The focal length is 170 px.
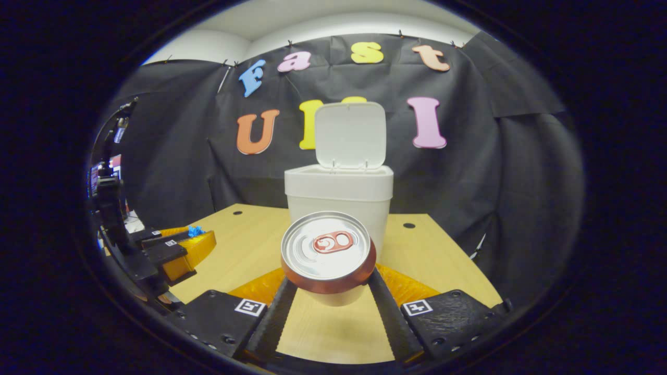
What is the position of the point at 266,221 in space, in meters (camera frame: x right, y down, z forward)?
(-0.323, 0.144, 0.716)

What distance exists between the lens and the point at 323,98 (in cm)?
74.1

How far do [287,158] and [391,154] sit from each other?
53.4 cm

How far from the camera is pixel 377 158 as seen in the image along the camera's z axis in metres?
0.427

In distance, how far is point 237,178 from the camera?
0.940 m

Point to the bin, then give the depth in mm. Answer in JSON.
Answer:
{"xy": [338, 196], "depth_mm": 270}

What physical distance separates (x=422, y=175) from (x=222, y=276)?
89.9 cm

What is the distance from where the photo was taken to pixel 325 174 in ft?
0.874

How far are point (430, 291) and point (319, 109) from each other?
19.35 inches

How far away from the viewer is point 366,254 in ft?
0.320

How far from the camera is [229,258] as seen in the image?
15.93 inches

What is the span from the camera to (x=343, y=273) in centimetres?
8.8

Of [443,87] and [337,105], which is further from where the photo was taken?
[443,87]

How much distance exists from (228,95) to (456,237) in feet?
6.043

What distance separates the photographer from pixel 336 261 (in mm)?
95

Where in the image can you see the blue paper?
[196,230]

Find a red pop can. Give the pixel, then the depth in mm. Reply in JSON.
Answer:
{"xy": [326, 252], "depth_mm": 99}

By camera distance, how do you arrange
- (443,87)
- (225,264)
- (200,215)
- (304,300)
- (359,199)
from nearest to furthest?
(359,199), (304,300), (225,264), (443,87), (200,215)

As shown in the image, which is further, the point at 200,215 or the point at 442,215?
the point at 200,215

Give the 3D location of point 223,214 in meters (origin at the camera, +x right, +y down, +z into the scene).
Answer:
(-0.626, 0.130, 0.774)
